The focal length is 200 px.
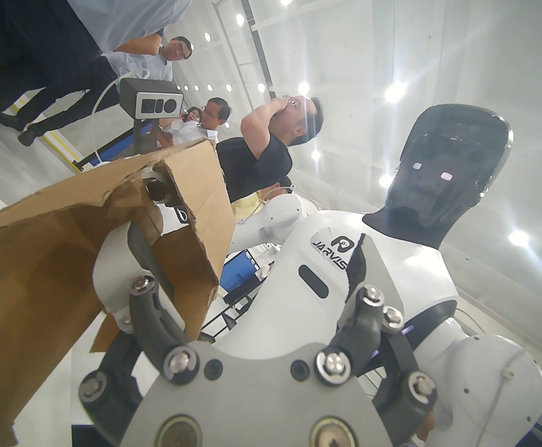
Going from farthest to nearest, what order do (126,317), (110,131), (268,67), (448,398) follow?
(268,67)
(110,131)
(448,398)
(126,317)

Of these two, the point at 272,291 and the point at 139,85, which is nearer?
the point at 139,85

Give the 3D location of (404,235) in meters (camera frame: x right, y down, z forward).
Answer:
(0.256, 0.015, 0.348)

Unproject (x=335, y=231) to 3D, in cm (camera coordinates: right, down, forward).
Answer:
(13.4, 0.8, 35.1)

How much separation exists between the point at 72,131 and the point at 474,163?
3.280 metres

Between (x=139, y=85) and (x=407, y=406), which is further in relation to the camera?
(x=139, y=85)

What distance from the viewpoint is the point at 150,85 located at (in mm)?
212

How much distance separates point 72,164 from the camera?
225.2 centimetres

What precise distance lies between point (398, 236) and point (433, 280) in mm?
84

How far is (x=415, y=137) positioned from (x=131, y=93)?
0.452 meters

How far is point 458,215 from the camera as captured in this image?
1.124ft

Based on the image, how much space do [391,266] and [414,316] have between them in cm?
7.2

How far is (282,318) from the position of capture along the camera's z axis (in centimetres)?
34.7

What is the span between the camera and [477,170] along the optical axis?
11.57 inches

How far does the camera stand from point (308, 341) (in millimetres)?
309

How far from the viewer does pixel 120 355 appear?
0.070m

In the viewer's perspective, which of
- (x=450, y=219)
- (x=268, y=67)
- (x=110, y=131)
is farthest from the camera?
(x=268, y=67)

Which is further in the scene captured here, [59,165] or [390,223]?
[59,165]

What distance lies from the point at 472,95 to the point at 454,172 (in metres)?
3.967

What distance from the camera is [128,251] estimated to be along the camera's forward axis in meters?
0.085

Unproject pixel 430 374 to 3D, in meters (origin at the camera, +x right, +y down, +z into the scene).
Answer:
(0.252, 0.216, 0.274)

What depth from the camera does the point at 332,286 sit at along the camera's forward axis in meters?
0.306

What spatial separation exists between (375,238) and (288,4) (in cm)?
488.6
